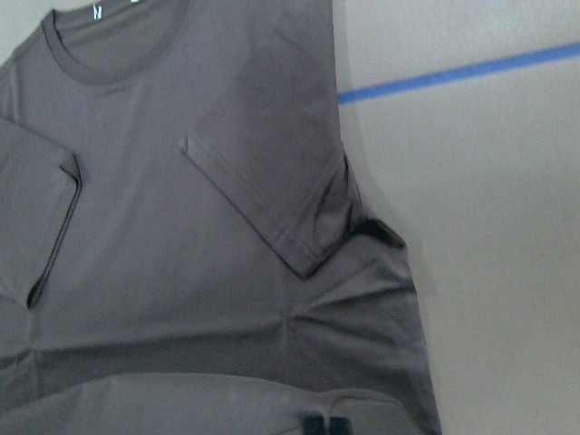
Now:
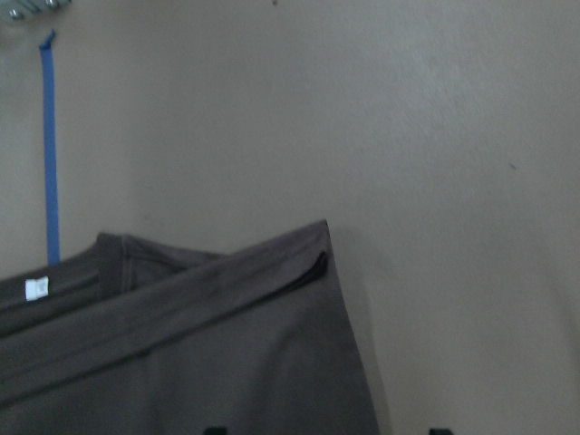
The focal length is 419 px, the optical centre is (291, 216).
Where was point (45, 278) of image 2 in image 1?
out of view
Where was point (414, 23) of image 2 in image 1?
out of view
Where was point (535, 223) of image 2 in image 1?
out of view
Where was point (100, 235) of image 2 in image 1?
out of view
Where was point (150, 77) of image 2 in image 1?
out of view
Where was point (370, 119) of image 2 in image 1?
out of view
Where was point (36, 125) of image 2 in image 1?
out of view
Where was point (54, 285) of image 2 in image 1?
out of view
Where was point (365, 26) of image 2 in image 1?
out of view
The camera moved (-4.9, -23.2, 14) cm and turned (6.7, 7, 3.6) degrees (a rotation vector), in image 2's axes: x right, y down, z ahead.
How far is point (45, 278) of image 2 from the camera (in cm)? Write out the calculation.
In image 1: out of view, so can't triangulate
Depth by eye ≈ 29.3 cm
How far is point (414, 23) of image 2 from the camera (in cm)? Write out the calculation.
In image 1: out of view, so can't triangulate
Depth by eye ≈ 27.2 cm
